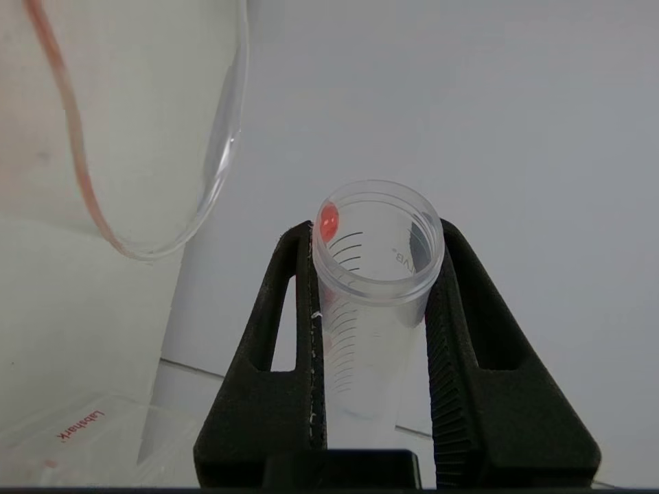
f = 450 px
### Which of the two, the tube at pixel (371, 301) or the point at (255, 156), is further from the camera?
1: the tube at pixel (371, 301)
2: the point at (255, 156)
2

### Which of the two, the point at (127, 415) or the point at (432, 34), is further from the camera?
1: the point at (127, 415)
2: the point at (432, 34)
2

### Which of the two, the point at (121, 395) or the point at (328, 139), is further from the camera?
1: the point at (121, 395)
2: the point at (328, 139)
2

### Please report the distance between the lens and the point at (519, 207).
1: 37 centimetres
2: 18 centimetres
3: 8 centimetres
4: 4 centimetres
1

